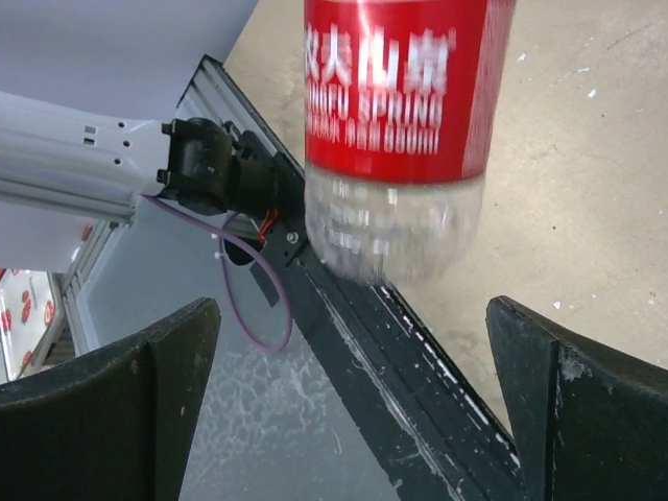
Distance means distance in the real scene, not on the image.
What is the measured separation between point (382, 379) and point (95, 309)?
0.648 m

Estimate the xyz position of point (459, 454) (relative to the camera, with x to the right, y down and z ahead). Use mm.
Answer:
(104, 168, 363)

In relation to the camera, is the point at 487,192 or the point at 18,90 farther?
the point at 18,90

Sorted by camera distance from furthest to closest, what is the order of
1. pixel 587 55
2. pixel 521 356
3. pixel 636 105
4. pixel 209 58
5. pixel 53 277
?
pixel 53 277
pixel 209 58
pixel 587 55
pixel 636 105
pixel 521 356

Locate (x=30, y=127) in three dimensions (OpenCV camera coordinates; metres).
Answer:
(-0.245, -0.099, 0.376)

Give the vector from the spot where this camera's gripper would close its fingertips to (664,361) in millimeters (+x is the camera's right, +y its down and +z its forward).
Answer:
(212, 56, 134)

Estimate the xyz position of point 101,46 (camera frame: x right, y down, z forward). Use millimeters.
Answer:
(-317, -279, 630)

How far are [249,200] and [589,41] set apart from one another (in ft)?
1.187

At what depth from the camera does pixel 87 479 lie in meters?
0.079

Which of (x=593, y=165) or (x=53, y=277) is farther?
(x=53, y=277)

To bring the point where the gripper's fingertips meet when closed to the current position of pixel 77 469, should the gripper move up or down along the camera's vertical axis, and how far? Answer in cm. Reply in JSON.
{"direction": "down", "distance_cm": 1.9}

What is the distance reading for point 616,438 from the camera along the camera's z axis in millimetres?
73

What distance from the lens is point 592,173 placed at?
0.328m

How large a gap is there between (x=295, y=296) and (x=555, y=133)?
12.12 inches

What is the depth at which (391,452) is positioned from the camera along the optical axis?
402mm

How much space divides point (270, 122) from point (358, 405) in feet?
1.213

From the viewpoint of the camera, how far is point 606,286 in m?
0.312

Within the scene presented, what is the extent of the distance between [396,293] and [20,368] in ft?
3.685

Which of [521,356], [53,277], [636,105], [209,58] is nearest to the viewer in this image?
[521,356]

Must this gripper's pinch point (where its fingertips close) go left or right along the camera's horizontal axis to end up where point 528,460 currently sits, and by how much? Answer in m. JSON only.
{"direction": "right", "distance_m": 0.044}

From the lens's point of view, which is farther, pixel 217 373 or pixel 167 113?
pixel 167 113

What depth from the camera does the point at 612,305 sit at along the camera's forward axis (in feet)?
1.011

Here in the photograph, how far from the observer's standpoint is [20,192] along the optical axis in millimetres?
679

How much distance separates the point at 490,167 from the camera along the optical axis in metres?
0.384

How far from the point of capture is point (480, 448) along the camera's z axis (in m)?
0.353

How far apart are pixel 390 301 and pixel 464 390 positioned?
0.351ft

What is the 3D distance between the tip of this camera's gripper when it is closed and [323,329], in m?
0.334
